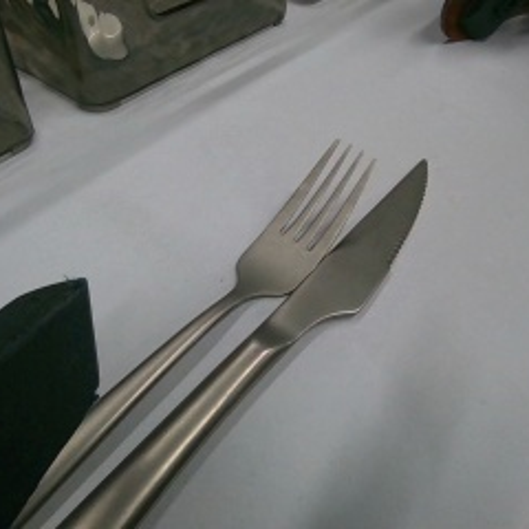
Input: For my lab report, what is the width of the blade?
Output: 19 millimetres
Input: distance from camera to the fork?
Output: 172 millimetres
